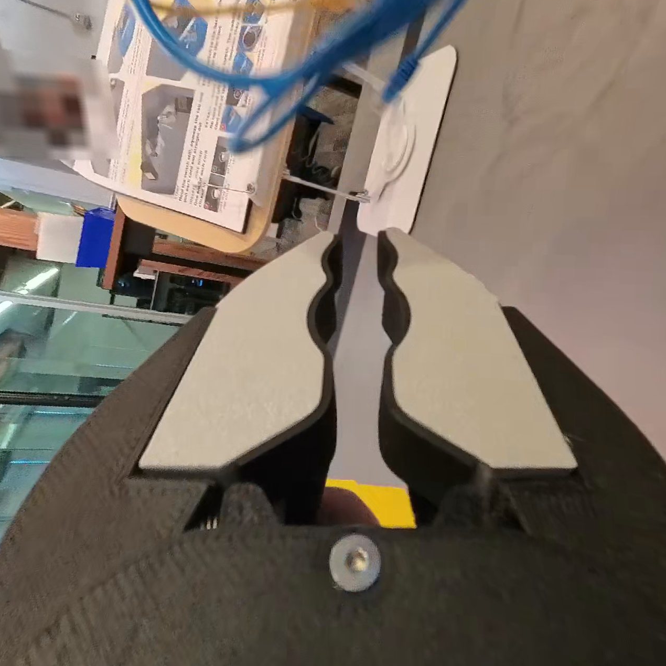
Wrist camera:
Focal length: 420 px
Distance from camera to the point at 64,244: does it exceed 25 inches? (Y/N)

Y

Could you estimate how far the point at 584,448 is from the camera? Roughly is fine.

3 inches

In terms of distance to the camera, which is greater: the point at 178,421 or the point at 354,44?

The point at 354,44

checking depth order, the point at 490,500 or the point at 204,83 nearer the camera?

The point at 490,500

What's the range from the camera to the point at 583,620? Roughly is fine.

2 inches

